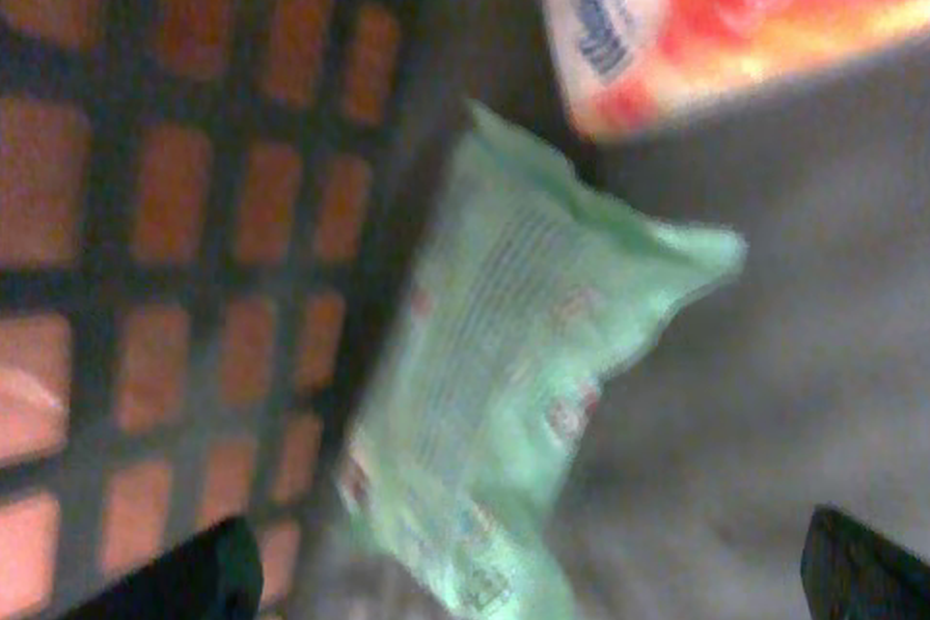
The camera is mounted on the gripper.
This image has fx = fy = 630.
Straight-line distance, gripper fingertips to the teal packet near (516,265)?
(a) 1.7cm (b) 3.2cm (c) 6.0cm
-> (c)
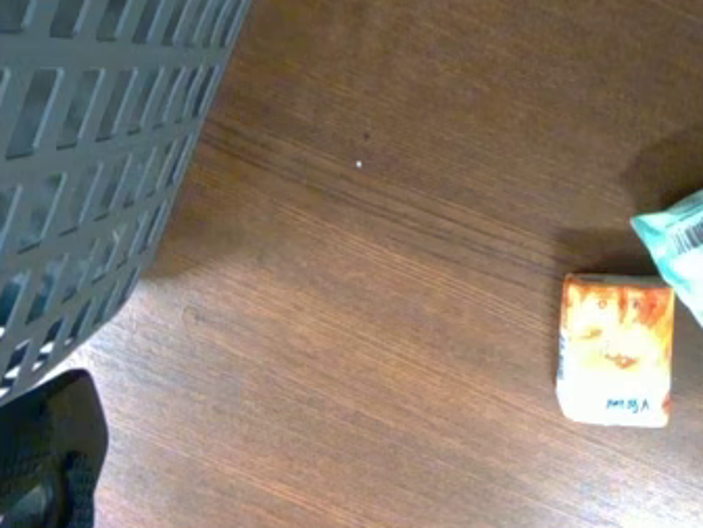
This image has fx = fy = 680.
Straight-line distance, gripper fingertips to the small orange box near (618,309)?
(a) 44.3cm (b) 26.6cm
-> (b)
